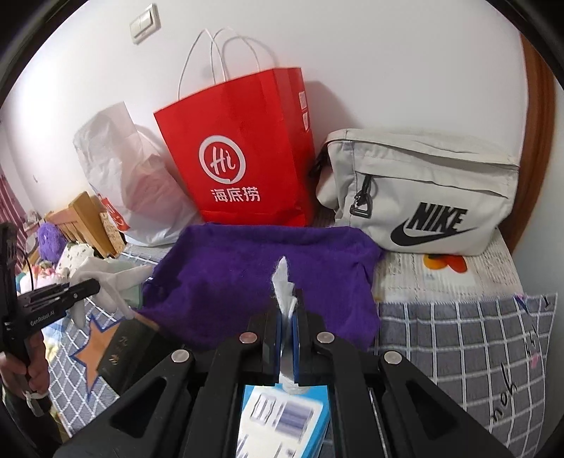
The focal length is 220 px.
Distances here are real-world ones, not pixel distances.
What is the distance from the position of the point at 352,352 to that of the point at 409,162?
26.1cm

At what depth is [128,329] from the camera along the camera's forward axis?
0.22 meters

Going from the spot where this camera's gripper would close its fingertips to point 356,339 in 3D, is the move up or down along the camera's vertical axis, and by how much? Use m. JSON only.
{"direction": "down", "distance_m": 0.069}

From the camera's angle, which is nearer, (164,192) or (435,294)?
(435,294)

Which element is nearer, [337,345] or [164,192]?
[337,345]

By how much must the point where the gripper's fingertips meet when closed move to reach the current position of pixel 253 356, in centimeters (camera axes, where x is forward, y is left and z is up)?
(-5.6, 1.4, -0.8)

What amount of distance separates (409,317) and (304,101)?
0.35m

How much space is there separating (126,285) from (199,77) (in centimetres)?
39.3

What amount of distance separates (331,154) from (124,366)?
1.310 ft

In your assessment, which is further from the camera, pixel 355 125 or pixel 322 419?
pixel 355 125

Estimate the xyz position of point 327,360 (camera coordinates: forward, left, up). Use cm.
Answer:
(7.1, -1.5, -4.5)

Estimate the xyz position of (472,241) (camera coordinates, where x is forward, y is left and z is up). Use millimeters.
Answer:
(248, -292, -3)

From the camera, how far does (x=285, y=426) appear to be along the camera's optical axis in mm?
132

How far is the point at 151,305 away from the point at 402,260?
413 mm

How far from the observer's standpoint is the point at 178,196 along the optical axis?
406mm

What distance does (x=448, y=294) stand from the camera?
0.24 m

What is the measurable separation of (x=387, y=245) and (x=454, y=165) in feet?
0.53

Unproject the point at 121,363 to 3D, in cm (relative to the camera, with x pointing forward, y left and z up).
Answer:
(18.1, 21.1, -15.7)

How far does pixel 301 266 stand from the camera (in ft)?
1.07

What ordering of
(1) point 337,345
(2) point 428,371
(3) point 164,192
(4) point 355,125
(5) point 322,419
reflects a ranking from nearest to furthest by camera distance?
(1) point 337,345 < (5) point 322,419 < (2) point 428,371 < (4) point 355,125 < (3) point 164,192

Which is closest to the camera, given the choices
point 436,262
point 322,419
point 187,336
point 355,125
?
point 322,419

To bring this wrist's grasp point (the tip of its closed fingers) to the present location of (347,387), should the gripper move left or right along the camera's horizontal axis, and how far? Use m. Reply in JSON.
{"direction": "right", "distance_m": 0.017}

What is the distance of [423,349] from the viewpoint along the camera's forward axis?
0.653ft

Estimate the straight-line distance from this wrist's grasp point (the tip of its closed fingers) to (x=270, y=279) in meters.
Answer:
0.20

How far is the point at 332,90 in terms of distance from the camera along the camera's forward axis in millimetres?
300

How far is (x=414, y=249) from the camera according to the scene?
0.29 meters

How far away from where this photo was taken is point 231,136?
278 millimetres
